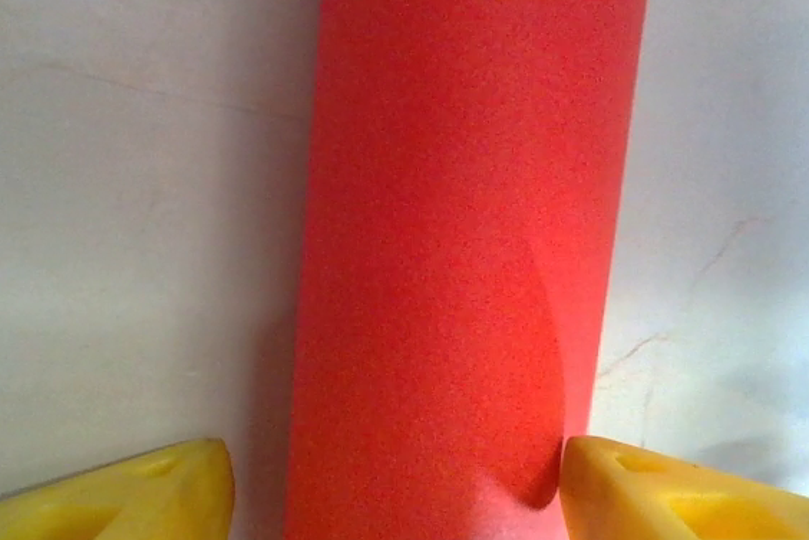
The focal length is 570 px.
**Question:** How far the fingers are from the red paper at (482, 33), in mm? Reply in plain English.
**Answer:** That's about 69 mm.

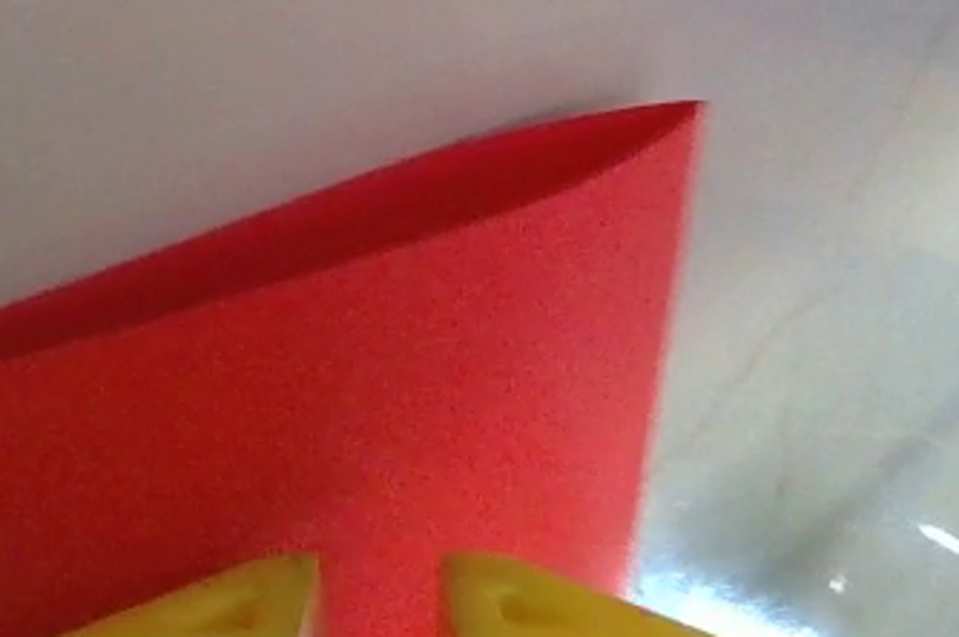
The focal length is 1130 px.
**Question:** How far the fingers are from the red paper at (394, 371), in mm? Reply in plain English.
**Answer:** That's about 23 mm.

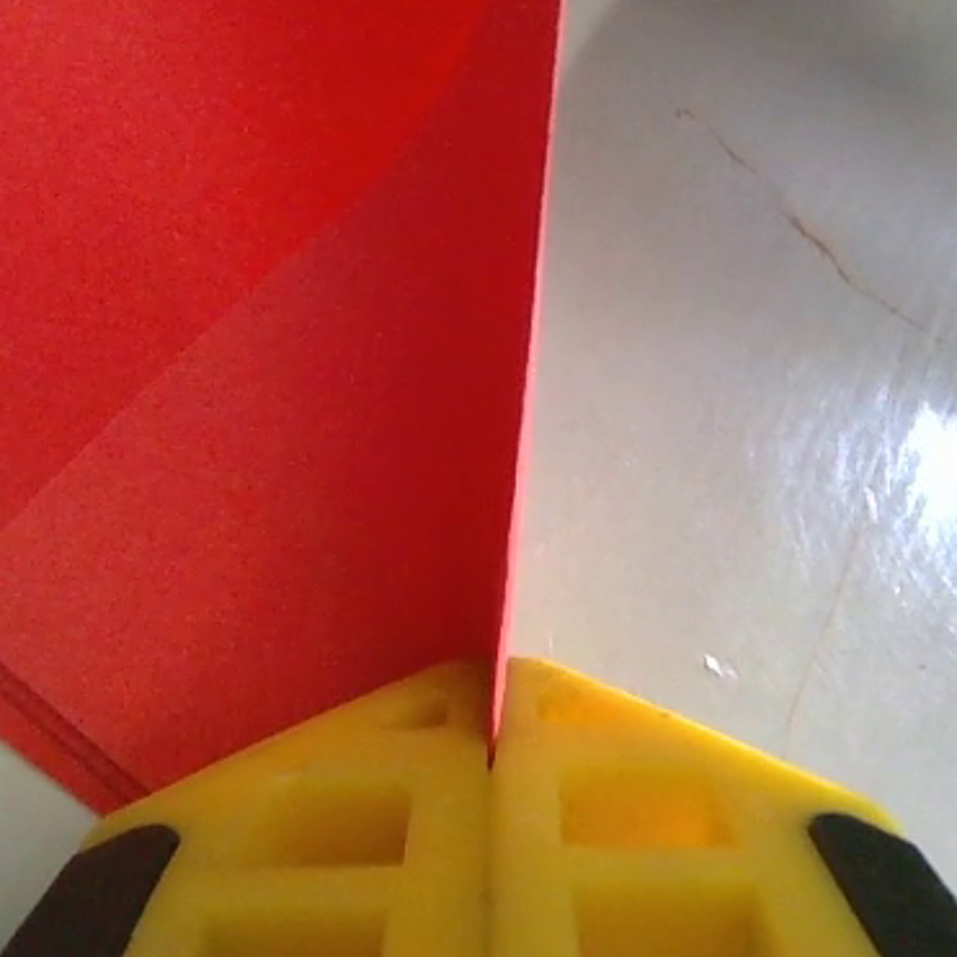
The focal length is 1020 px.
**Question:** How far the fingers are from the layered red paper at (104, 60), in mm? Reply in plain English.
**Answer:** That's about 68 mm.

